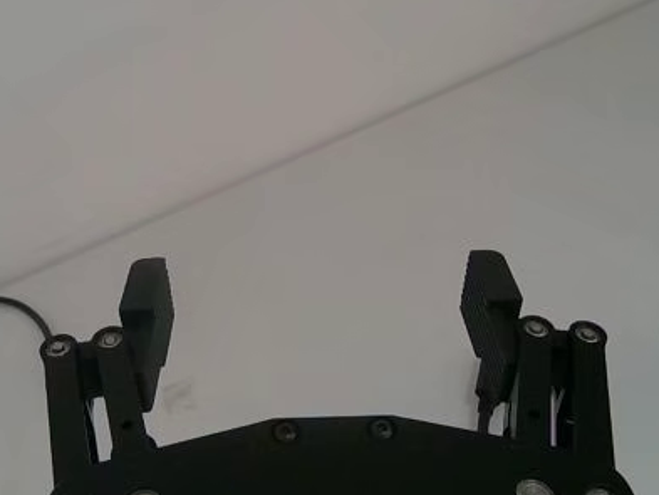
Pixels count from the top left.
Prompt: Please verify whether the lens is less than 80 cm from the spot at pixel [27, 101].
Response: Yes.

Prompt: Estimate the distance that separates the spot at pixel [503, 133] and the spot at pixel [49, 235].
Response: ~37.6 cm.

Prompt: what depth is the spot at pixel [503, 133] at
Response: ~54.4 cm.

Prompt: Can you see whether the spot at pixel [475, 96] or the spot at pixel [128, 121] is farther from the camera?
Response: The spot at pixel [475, 96].

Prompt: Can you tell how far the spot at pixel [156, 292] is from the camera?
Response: ~16.0 cm.

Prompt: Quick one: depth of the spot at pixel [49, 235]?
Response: ~51.6 cm.

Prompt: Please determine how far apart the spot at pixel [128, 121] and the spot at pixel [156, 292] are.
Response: ~36.6 cm.

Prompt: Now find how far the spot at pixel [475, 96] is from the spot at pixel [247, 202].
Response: ~23.2 cm.

